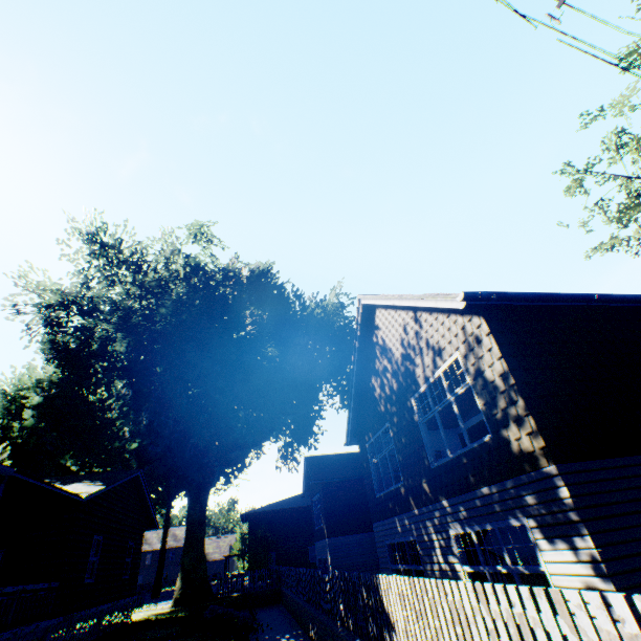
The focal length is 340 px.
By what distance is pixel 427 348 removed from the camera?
9.42 meters

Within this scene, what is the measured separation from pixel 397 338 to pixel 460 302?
4.17 m

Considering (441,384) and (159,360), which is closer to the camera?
(441,384)

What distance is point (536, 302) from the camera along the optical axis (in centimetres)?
742

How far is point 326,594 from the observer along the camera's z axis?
1093cm

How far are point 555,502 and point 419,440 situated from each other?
452 centimetres

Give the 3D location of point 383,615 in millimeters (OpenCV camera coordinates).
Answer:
(1193, 5576, 6261)

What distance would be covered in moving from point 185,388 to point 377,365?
2082 cm

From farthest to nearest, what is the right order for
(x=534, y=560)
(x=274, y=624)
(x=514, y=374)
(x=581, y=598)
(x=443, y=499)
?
(x=534, y=560)
(x=274, y=624)
(x=443, y=499)
(x=514, y=374)
(x=581, y=598)

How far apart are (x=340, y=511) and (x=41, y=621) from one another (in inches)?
634

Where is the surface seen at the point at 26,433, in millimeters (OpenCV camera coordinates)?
(-44065, 16985, 50043)

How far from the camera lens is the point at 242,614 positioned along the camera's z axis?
15630 millimetres

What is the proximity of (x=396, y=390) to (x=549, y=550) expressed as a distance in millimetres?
6140

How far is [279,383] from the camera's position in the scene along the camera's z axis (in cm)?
2878

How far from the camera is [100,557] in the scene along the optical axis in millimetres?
14457

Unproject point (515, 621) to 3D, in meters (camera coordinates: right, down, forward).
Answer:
(1.88, 2.90, 3.19)

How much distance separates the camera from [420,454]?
9.81 metres

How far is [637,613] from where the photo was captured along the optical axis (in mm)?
4472

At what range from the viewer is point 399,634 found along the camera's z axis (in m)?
5.63

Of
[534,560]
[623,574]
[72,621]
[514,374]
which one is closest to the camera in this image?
[623,574]

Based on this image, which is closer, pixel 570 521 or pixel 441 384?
pixel 570 521

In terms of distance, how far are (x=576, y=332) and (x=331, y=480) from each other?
19647mm

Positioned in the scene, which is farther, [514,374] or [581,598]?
[514,374]
